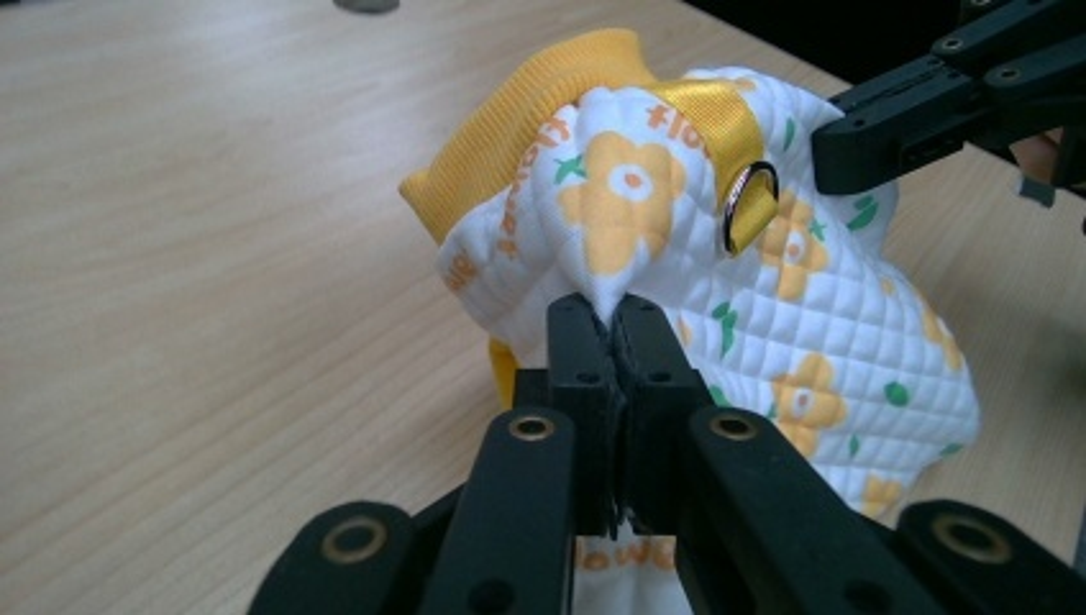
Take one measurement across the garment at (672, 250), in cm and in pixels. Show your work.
Physical size ≈ 18.0 cm
Edges: (418, 174), (950, 334)
Apparent size = sqrt((950 - 418)^2 + (334 - 174)^2) = 556 px
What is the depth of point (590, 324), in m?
0.094
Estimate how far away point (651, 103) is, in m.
0.119
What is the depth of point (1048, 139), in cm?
16.4
